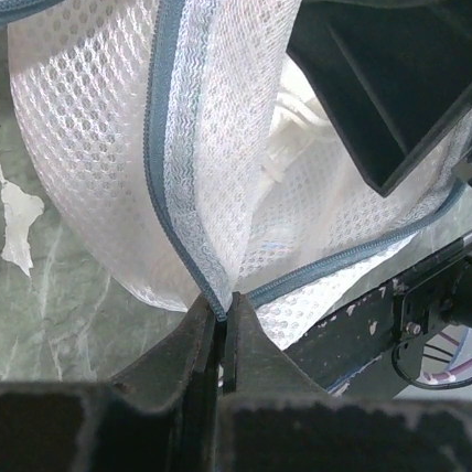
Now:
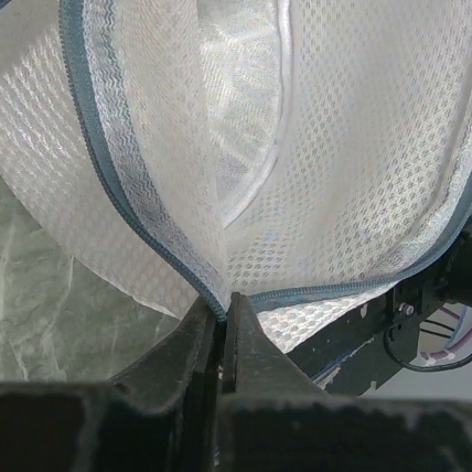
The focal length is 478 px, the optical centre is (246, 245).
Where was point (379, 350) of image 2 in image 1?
[387, 367]
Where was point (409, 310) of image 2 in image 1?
[416, 329]
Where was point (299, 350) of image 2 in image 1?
[312, 363]
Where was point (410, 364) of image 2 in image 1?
[417, 381]
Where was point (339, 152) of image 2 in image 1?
hidden
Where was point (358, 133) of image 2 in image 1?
hidden
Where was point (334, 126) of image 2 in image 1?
hidden
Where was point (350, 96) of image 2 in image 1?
hidden
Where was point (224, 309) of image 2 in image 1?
on the gripper
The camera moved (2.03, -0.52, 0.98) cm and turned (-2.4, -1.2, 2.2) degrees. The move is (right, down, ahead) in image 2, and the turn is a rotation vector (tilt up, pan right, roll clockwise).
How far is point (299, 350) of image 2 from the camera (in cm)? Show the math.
In image 1: (312, 363)
Lens distortion: small
Corrected for the turn = (312, 363) rotated by (2.4, 1.2, -2.2) degrees = (326, 340)
Shift in x = 326 - 299 = 27 px
Pixels from centre = 326 - 246 = 80 px
Depth = (focal length × move right - pixels from centre × move ahead) / shift = (478 × 2.03 - 80 × 0.98) / 27 = (970.34 - 78.4) / 27 = 891.94 / 27 = 33.0 cm
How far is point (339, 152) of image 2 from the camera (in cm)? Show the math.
In image 1: hidden, so can't triangulate
Depth ≈ 20.3 cm
